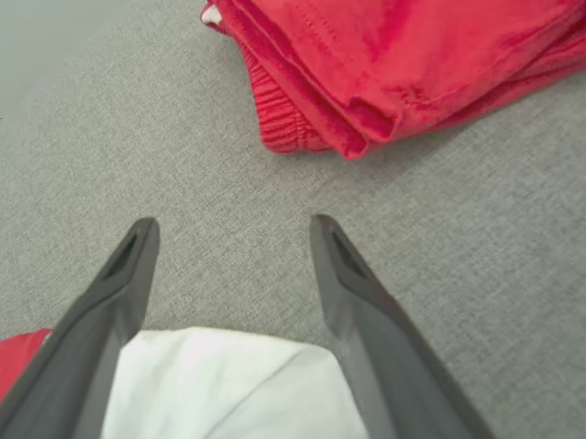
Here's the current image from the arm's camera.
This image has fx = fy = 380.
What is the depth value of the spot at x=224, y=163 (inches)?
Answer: Roughly 7.1 in from the viewpoint.
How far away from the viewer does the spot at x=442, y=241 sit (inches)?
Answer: Close to 5.6 in.
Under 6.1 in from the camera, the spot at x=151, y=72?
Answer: no
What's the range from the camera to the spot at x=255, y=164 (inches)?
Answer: That's 6.9 in.
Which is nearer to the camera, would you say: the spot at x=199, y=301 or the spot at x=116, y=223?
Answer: The spot at x=199, y=301 is in front.
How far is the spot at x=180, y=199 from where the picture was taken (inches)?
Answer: 7.1 in or so.
